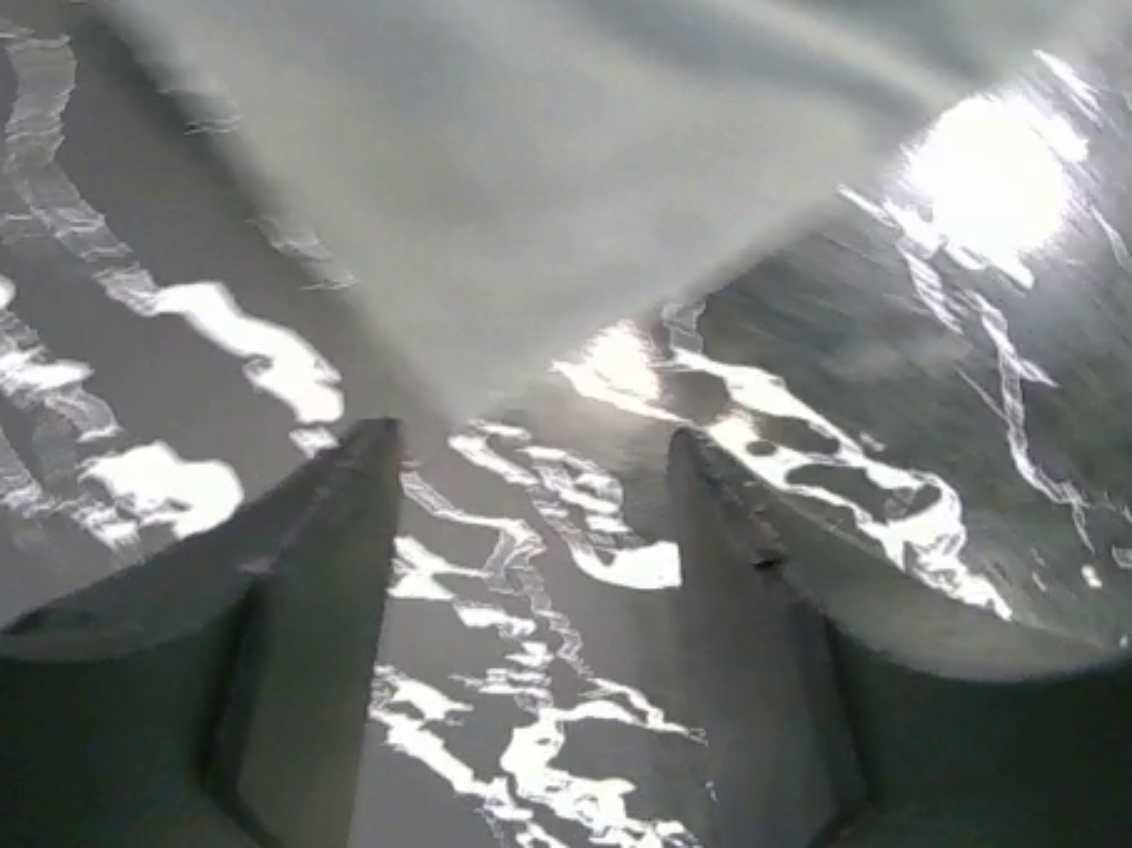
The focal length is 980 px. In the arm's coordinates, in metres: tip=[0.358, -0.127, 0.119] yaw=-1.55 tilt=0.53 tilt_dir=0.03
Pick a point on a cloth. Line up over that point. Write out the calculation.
Cloth: at (562, 6)
Spot straight below the gripper: (541, 263)
Error right in the image ≈ 0.004 m
Error up in the image ≈ 0.064 m
Image right, in the arm's axes = (cos(yaw), sin(yaw)) = (cos(-1.55), sin(-1.55)) = (0.021, -1.000)
Image up, in the arm's axes = (-sin(yaw), cos(yaw)) = (1.000, 0.021)
Move = error right · image right + error up · image up = 0.004 · (0.021, -1.000) + 0.064 · (1.000, 0.021) = (0.064, -0.003) m
Goal = tip + move = (0.358, -0.127) + (0.064, -0.003) = (0.422, -0.130) m
Distance to move = √(0.064² + (-0.003)²) = 0.064 m
Lined up before moving (within 0.02 m)? 0.064 ≥ 0.02, so no
